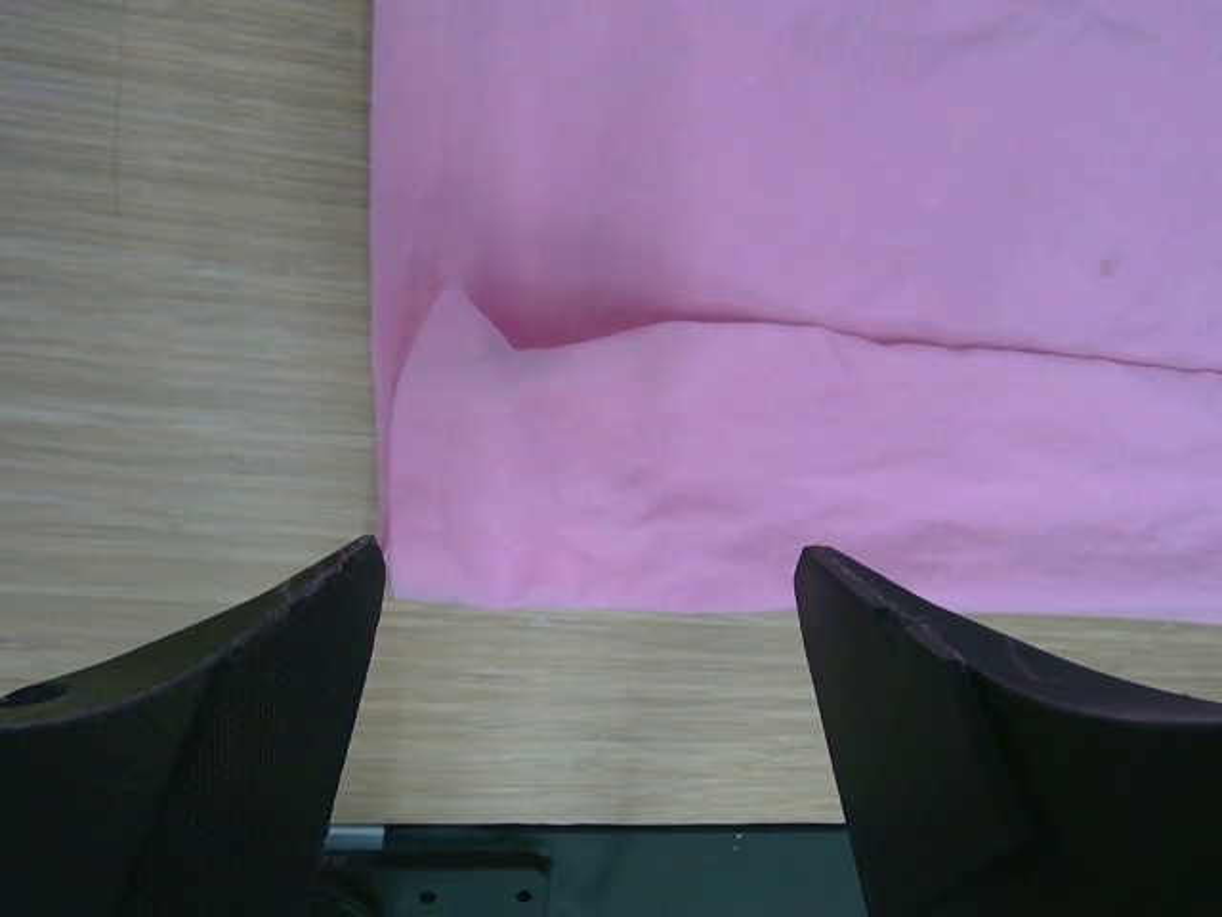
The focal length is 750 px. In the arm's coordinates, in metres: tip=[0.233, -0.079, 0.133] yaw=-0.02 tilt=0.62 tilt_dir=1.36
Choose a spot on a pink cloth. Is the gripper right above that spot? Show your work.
Pink cloth: at (749, 281)
Spot straight below the gripper: (553, 422)
Gap right in the image ~ 0.068 m
Gap up in the image ~ 0.048 m
Image right, in the arm's axes = (cos(yaw), sin(yaw)) = (cos(-0.02), sin(-0.02)) = (1.000, -0.020)
Image up, in the arm's axes = (-sin(yaw), cos(yaw)) = (0.020, 1.000)
Move = gap right * image right + gap up * image up = 0.068 * (1.000, -0.020) + 0.048 * (0.020, 1.000) = (0.069, 0.047) m
Goal = tip + move = (0.233, -0.079) + (0.069, 0.047) = (0.302, -0.032) m
Distance to move = sqrt(0.069**2 + 0.047**2) = 0.083 m
Lined up (within 0.02 m)? 0.083 >= 0.02, so no
